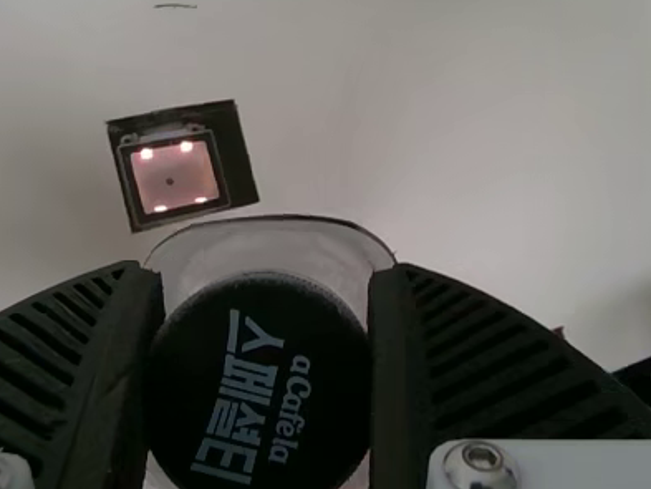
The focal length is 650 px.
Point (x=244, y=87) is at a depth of 36.1 centimeters.
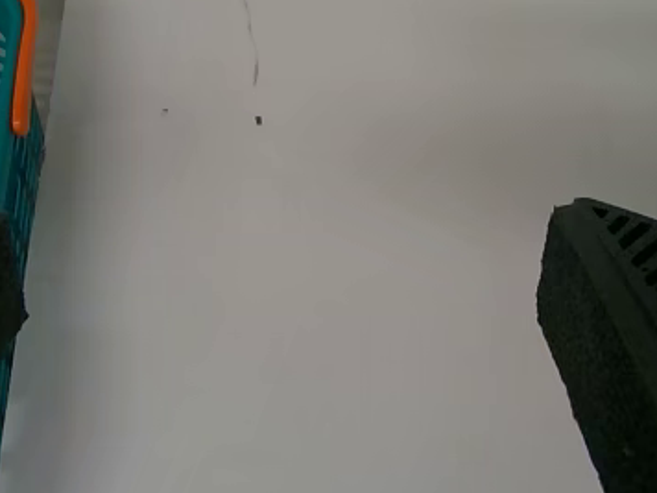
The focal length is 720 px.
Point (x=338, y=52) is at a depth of 46.7 centimeters.
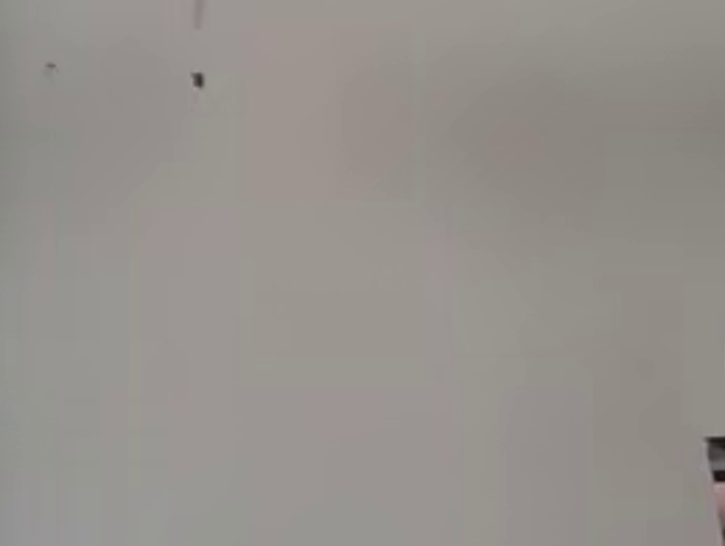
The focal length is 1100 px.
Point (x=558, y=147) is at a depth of 44.3 centimeters.
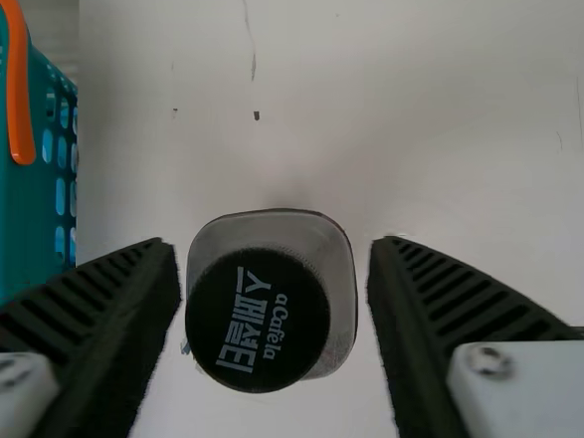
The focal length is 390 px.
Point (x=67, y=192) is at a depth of 26.4 centimeters.
